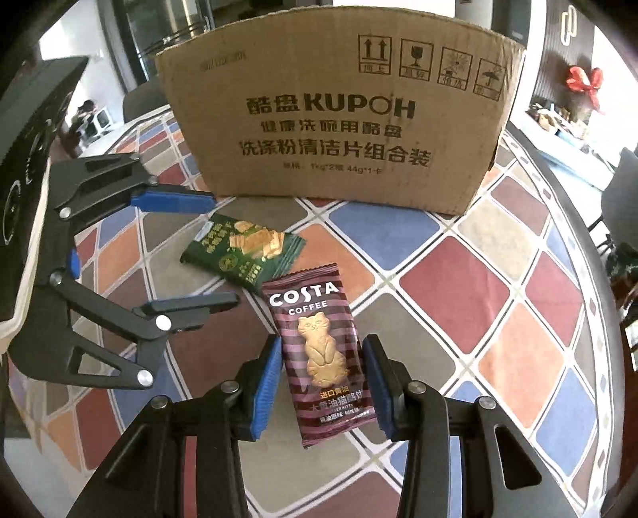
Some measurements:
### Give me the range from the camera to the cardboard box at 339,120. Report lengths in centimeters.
Roughly 12.9 cm from the viewpoint.

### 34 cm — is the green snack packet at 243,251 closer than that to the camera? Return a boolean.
True

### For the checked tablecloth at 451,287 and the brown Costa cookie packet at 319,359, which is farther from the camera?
The checked tablecloth lies farther out.

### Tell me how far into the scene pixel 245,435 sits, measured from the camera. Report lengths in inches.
2.4 in, roughly.

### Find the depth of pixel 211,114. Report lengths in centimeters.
Maybe 13.2 cm.

